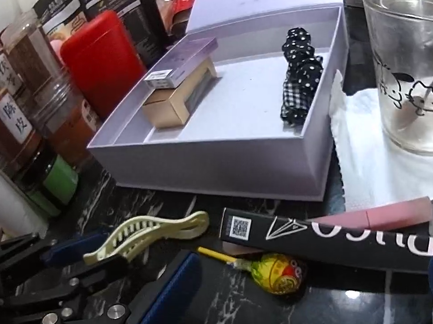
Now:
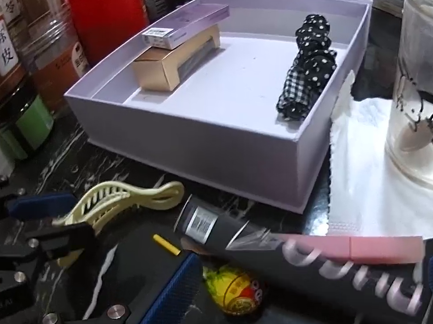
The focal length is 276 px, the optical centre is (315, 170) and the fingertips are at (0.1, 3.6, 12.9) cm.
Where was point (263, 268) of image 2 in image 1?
[297, 251]
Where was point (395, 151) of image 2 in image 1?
[391, 131]
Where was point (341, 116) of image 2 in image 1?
[338, 111]
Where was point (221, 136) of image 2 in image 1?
[237, 150]
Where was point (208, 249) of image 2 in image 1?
[250, 246]
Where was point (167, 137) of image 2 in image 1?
[193, 162]
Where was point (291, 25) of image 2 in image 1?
[276, 42]
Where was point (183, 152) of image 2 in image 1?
[207, 172]
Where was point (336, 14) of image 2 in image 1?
[314, 23]
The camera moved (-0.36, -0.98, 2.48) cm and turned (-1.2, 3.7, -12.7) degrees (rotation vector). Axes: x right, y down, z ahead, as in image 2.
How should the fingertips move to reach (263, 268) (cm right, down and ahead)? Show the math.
Match in image 1: (297, 251)
Lens distortion: too large to triangulate
Estimated depth ≈ 10.8 cm
Right of the camera ≈ -2.2 cm
Down from the camera ≈ 4.1 cm
Offset = (right, down, depth) - fingertips = (-2.2, 4.1, 10.8) - (0.1, 3.6, 12.9) = (-2.3, 0.5, -2.1) cm
Would the fingertips close on that exact spot? maybe
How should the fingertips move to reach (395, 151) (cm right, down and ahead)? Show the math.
Match in image 1: (391, 131)
Lens distortion: small
Corrected for the turn = (391, 131) rotated by (1.2, -3.7, 12.7) degrees = (380, 141)
Parallax in x = 380 - 395 = -15 px
Pixels from centre = 380 - 315 = 65 px
Depth = (focal length × move right - pixels from centre × move ahead) / parallax = (276 × (-0.36) - 65 × 2.48) / (-15) = (-99.36 - 161.2) / (-15) = -260.56 / (-15) = 17.4 cm
Right of the camera = (x - centre x) × depth / focal length = (395 - 315) × 17.4 / 276 = 5.0 cm
Down from the camera = (y - centre y) × depth / focal length = (151 - 170) × 17.4 / 276 = -1.2 cm
Offset = (right, down, depth) - fingertips = (5.0, -1.2, 17.4) - (0.1, 3.6, 12.9) = (4.9, -4.8, 4.5) cm
Would the fingertips close on that exact spot? no
